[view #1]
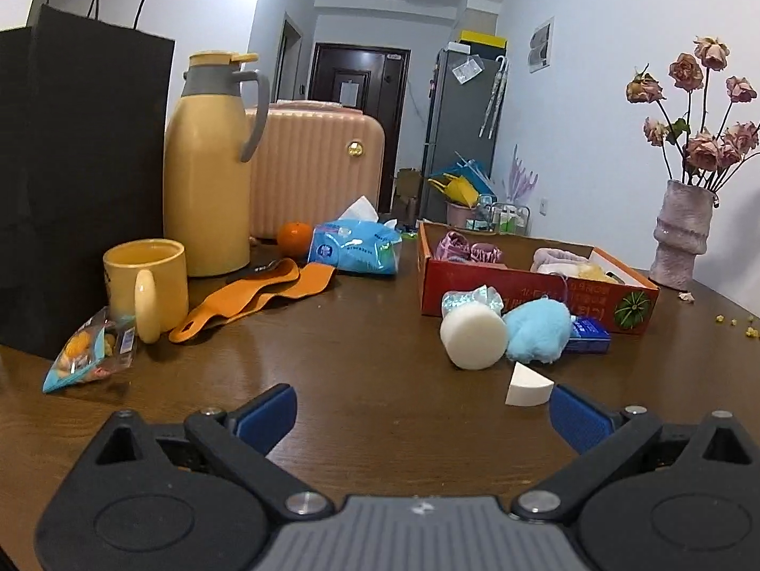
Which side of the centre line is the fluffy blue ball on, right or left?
Right
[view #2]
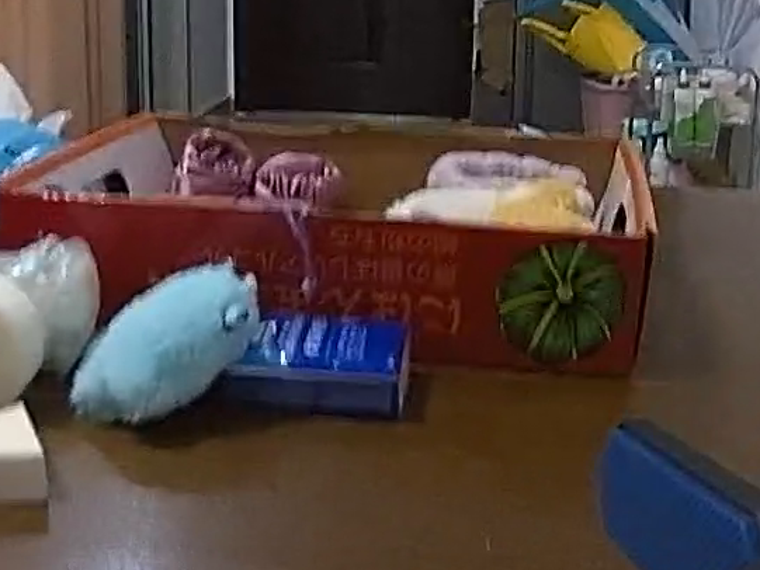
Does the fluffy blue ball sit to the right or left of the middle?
Left
